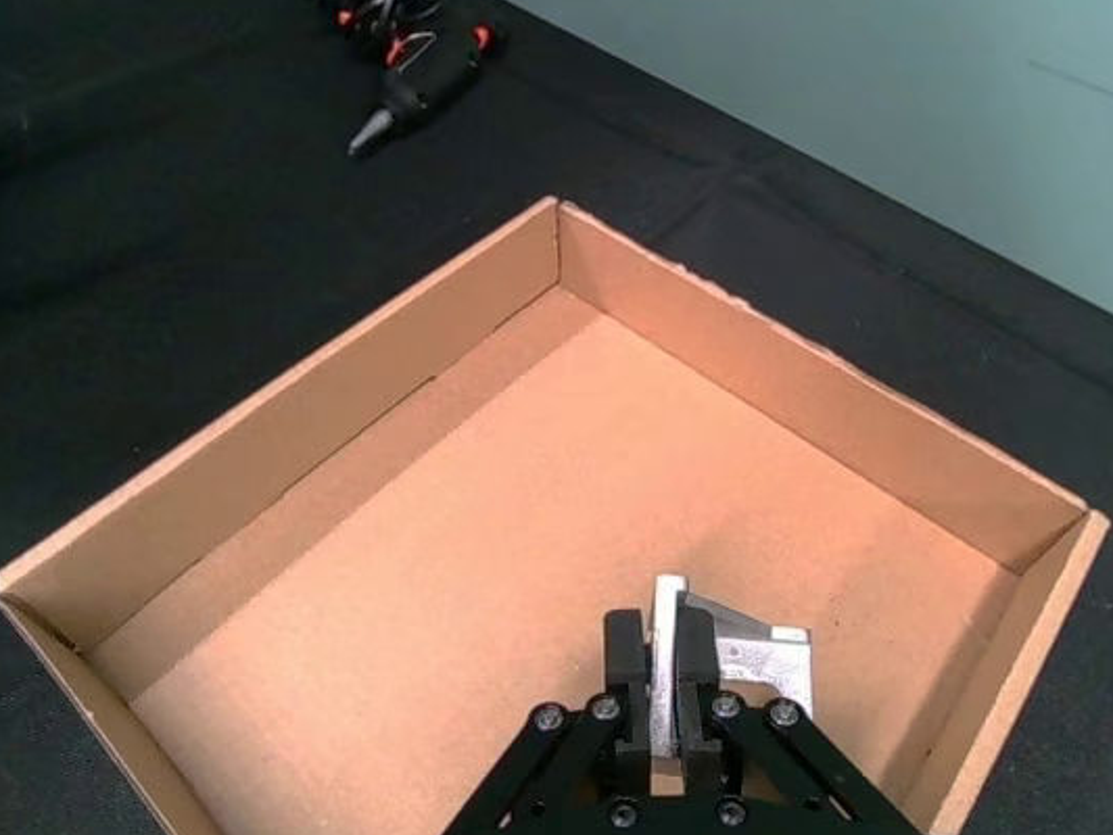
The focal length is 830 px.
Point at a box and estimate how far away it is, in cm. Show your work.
Position in the image: (310, 623)
Edges: (67, 525), (1101, 516)
Apparent size = √((1101 - 67)² + (525 - 516)²) = 1034 px
True size ≈ 26.6 cm
Distance from the camera = focal length × true size / apparent size = 830 × 26.6 / 1034 = 21.4 cm
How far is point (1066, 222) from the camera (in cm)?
60.2
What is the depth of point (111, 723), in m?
0.190
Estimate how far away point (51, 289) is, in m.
0.315
